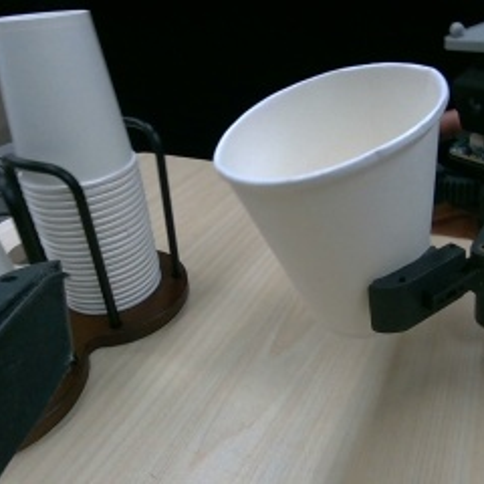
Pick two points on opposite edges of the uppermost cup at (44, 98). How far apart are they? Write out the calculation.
True size ≈ 5.9 cm
Edge pixels: (6, 107), (110, 83)
Size in pixels = √((110 − 6)² + (107 − 83)²) = 107 px
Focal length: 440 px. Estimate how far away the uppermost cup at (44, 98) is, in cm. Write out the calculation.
Depth = focal length × true size / size in pixels = 440 × 5.9 / 107 = 24.3 cm
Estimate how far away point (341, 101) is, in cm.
17.9
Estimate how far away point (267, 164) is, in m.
0.178
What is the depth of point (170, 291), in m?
0.326
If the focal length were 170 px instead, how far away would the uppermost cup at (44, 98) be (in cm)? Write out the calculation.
Depth = focal length × true size / size in pixels = 170 × 5.9 / 107 = 9.4 cm
